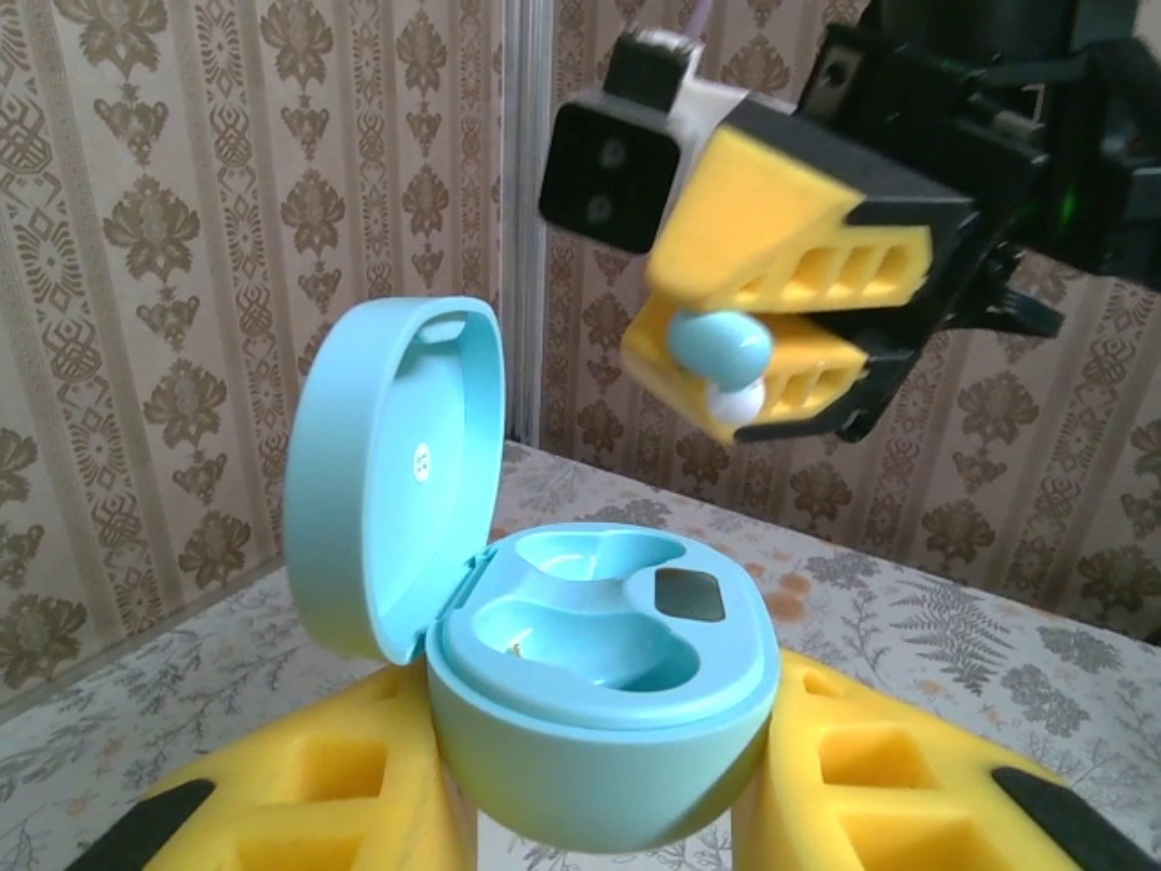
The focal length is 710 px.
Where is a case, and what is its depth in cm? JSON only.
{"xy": [608, 697], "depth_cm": 7.1}
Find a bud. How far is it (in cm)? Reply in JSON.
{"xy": [715, 349], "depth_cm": 13.5}
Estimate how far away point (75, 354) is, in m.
0.481
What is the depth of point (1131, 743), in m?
0.499
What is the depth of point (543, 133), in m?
0.797
